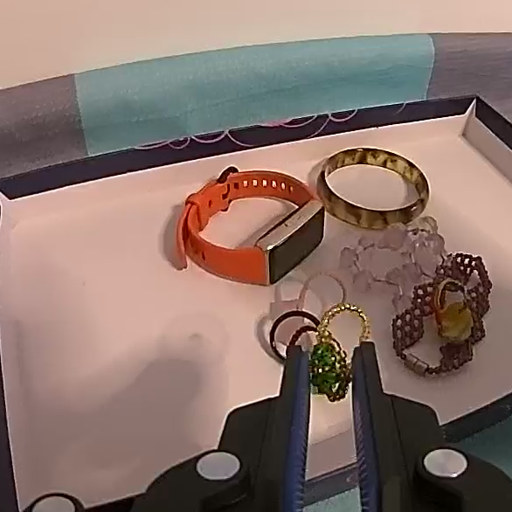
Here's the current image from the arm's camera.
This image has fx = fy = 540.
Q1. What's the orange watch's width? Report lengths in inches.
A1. 2.7

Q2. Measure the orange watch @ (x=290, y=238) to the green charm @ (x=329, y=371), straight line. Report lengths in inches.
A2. 2.5

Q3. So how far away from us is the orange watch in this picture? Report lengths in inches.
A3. 9.2

